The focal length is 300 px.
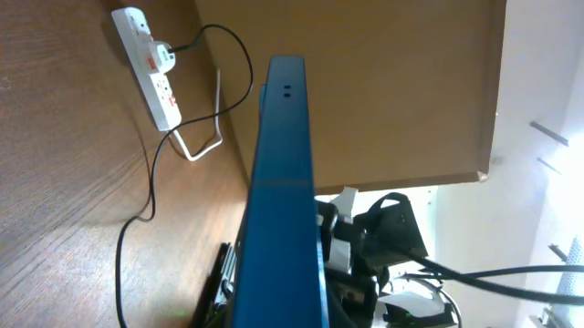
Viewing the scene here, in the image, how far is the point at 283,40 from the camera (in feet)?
2.751

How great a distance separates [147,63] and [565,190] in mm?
3166

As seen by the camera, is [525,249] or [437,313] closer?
[437,313]

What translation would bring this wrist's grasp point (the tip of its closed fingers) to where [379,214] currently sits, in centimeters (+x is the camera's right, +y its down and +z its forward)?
(8.4, 1.4, 19.1)

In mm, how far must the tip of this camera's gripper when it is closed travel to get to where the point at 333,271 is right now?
147

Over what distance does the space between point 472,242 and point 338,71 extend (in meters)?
3.055

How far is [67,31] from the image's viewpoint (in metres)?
0.374

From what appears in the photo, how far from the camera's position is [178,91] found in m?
0.642

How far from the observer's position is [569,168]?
2.358 metres

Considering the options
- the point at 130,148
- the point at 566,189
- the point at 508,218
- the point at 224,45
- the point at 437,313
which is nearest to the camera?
the point at 437,313

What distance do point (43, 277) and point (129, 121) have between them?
0.249 meters

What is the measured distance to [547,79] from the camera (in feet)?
7.519

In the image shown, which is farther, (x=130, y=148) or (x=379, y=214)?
(x=130, y=148)

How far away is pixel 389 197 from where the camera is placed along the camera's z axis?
0.937 ft

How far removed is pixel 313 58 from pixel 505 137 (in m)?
2.463

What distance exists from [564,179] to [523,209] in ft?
1.607

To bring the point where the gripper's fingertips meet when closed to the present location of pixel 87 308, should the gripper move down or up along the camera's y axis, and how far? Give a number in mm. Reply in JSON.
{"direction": "down", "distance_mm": 134}

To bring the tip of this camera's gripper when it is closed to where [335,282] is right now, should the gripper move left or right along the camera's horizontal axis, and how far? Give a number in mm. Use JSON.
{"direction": "right", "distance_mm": 33}

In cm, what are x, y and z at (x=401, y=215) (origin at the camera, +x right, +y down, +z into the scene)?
(10.2, 4.8, 27.8)

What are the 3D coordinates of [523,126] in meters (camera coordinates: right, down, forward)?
(1.944, -0.328, 2.474)

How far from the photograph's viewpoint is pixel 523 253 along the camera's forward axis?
118.21 inches

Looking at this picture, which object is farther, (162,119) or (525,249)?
(525,249)

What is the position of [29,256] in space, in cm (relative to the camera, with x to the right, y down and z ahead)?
(-26.0, 9.0, 28.9)

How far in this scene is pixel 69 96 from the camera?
14.27 inches

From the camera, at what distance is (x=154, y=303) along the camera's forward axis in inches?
18.28

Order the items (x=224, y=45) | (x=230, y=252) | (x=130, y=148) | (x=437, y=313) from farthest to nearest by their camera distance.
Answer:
(x=224, y=45)
(x=230, y=252)
(x=130, y=148)
(x=437, y=313)

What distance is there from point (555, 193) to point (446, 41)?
8.500 feet
